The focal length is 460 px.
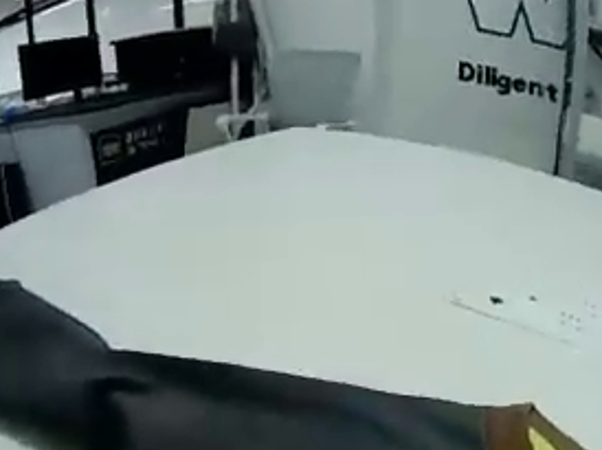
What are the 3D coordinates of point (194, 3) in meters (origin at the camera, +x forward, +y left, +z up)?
(3.293, 0.719, 1.791)

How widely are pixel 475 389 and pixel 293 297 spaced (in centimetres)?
13.0

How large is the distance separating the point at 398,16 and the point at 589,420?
249.7 centimetres

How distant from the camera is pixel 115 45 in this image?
342.6cm

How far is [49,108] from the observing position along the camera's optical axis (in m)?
2.165

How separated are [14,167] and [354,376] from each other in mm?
2307

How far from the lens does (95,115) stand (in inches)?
72.56

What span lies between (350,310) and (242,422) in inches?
4.85

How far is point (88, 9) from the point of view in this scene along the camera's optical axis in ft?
12.069

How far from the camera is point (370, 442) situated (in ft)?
0.566

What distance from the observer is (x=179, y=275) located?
0.324 meters

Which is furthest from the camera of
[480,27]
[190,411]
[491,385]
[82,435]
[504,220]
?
[480,27]

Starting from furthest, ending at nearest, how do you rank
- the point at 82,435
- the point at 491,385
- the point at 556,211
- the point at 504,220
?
the point at 556,211
the point at 504,220
the point at 491,385
the point at 82,435

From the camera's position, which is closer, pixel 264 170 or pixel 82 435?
pixel 82 435

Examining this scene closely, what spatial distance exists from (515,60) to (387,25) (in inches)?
26.44

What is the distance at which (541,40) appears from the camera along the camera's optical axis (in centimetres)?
203.0

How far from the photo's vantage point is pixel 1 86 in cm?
451.3

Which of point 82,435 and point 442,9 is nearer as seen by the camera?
point 82,435

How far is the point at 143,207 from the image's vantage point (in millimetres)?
479

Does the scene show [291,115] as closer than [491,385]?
No

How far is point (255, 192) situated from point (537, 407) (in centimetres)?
38.2

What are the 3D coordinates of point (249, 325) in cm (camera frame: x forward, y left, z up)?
(26.4, 3.0, -5.9)

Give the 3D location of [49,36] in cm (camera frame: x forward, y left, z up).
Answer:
(399.2, 236.1, 211.8)
